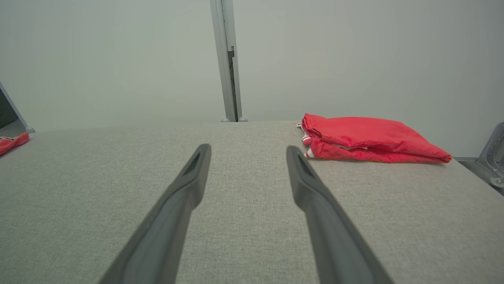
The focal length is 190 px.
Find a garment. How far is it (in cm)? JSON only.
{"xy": [356, 138], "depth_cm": 28.8}
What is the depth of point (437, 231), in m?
0.189
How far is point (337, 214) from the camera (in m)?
0.066
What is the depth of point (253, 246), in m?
0.188
